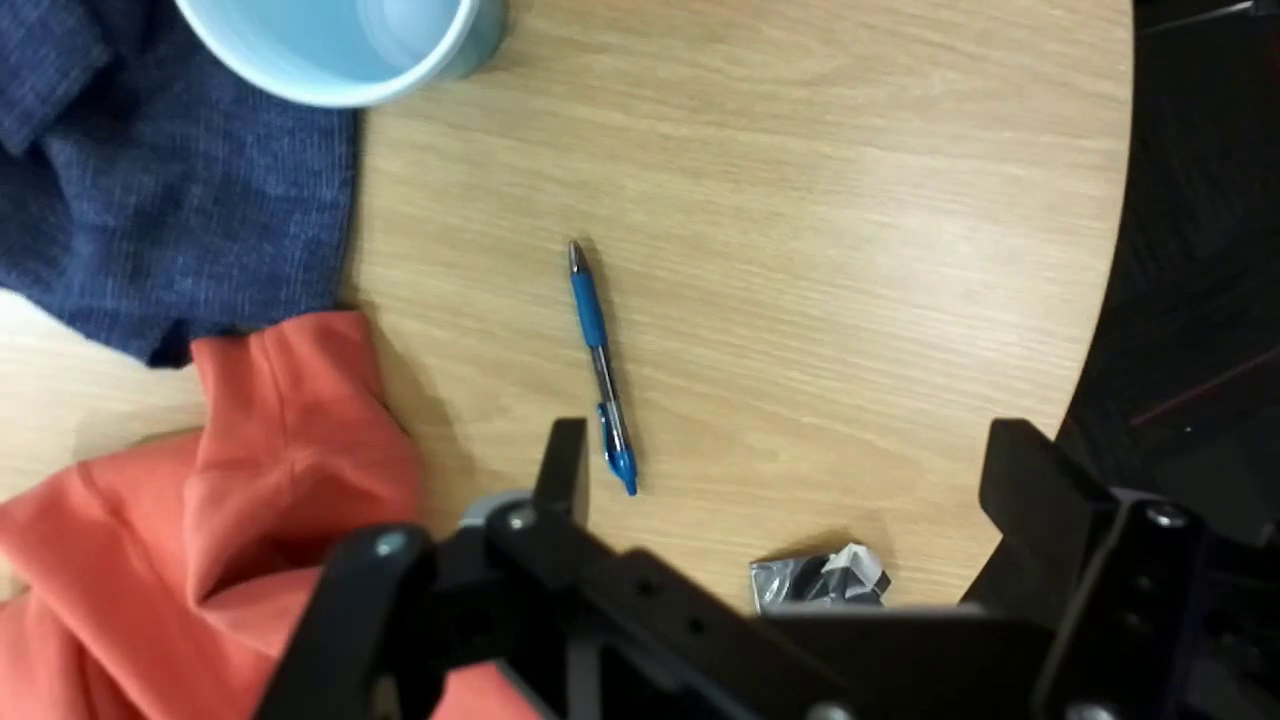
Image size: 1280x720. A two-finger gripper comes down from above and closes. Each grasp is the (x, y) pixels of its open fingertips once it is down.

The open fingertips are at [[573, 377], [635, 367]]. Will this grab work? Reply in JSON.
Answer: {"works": true}

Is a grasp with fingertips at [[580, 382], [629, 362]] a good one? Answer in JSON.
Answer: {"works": true}

